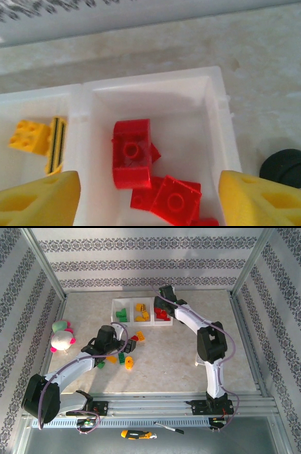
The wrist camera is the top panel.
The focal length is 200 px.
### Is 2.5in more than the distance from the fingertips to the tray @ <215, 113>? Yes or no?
No

